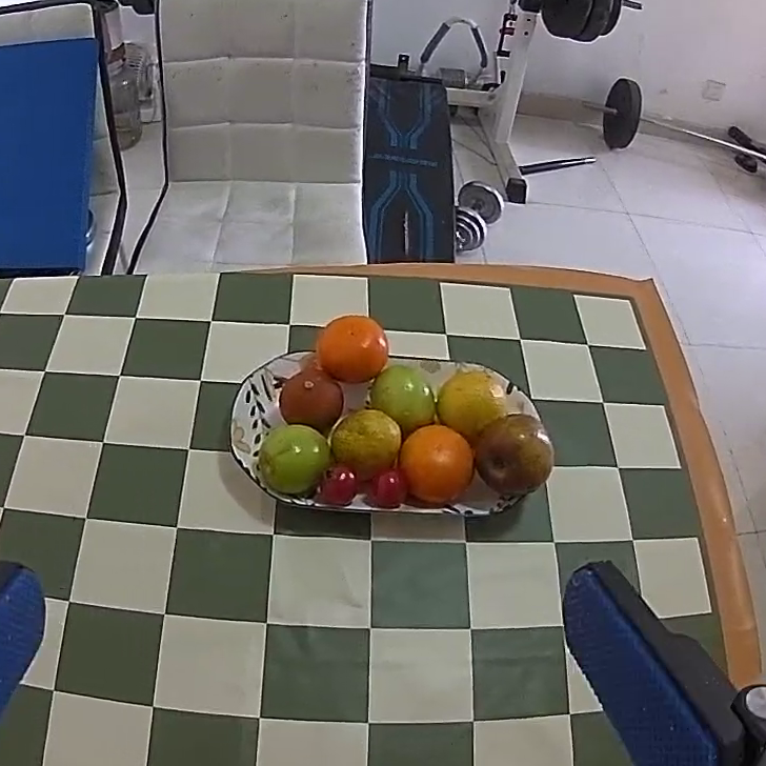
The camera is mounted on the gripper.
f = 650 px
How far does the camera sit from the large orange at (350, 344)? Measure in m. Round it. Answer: 0.55 m
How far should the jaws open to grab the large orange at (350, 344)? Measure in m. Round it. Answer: 0.06 m
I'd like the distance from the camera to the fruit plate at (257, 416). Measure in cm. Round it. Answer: 58 cm
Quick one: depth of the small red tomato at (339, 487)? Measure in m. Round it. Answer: 0.50 m
